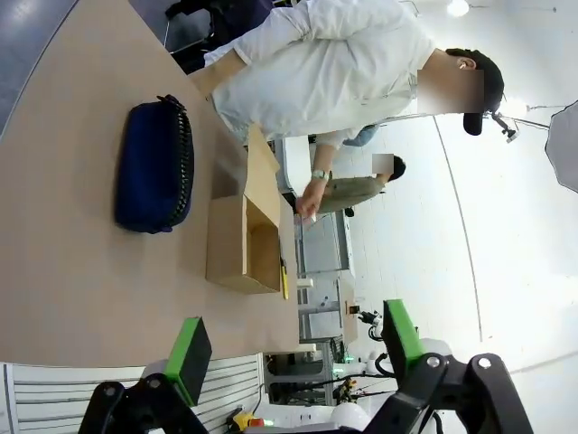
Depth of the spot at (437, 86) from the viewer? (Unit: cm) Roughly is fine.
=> 83 centimeters
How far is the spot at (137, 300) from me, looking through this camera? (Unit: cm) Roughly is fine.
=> 45 centimeters
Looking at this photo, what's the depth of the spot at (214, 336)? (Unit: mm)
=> 652 millimeters
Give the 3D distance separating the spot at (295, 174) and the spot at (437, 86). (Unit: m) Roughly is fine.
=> 0.87 meters
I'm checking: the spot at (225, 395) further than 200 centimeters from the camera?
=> No
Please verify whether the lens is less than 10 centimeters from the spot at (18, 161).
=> No
